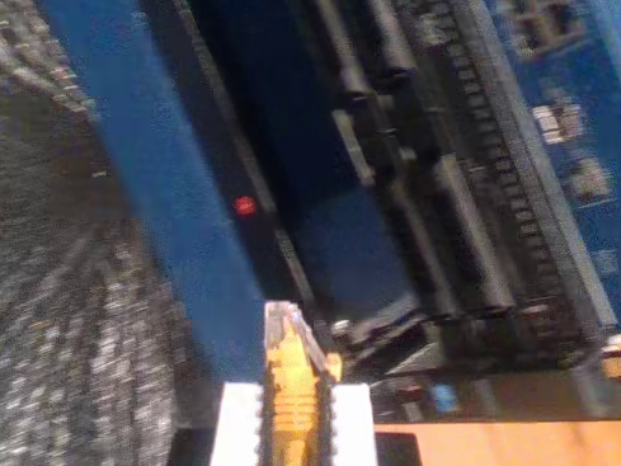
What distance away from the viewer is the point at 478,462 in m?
1.40

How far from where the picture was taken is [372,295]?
0.53 m

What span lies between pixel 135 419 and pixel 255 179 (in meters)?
0.15

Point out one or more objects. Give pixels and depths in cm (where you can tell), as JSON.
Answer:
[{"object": "tiny red light", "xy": [245, 203], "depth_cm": 47.0}, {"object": "cable", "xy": [291, 431]}]

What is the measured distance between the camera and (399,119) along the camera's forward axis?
34.4cm

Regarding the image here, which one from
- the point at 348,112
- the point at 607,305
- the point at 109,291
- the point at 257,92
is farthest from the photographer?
the point at 257,92

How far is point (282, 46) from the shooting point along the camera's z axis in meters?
0.42

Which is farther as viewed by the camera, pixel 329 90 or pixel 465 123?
pixel 329 90

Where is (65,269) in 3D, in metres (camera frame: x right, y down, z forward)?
(-0.121, 0.018, 0.382)

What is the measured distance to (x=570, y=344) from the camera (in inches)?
12.52

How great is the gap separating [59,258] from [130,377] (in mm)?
69

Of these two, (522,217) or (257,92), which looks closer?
(522,217)

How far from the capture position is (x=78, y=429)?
36.3cm

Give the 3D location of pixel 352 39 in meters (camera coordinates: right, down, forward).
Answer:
(0.019, -0.086, 0.344)

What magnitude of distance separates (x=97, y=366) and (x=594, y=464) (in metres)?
1.26

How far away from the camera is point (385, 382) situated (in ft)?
1.44

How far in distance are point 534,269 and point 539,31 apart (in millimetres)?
95

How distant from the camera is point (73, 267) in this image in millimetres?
384
